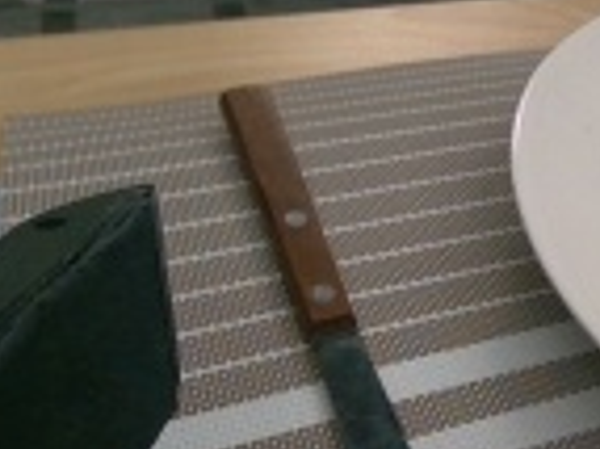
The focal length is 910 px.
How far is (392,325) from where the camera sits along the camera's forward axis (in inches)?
9.99

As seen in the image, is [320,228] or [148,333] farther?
[320,228]

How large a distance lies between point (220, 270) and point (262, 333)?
0.085ft

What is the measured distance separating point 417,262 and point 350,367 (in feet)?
0.150

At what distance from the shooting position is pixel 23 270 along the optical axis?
0.079 m

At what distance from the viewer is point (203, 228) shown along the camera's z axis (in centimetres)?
28.2

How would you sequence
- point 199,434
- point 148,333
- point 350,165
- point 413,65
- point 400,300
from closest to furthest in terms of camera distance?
point 148,333, point 199,434, point 400,300, point 350,165, point 413,65

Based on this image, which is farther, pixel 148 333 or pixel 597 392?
pixel 597 392

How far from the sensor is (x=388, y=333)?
0.828ft

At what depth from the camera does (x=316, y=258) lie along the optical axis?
0.258 m

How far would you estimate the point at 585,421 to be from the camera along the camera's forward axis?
0.229 m

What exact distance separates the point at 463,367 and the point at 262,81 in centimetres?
16.2

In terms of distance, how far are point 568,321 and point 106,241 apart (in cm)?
19.4

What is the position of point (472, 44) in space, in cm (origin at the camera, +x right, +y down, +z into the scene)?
(7.2, -7.5, 37.4)

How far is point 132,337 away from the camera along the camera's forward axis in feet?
0.287

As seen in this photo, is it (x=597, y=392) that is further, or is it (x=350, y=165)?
(x=350, y=165)

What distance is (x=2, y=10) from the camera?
1.518 metres

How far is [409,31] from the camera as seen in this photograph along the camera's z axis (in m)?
0.382

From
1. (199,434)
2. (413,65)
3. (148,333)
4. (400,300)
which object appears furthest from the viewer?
(413,65)

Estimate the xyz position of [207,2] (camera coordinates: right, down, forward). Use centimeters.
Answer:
(-14.3, -36.4, 155.4)

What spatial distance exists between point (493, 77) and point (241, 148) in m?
0.107

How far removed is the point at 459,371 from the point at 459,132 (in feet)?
0.333

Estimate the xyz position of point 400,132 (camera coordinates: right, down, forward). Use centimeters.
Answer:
(3.5, -3.2, 31.4)
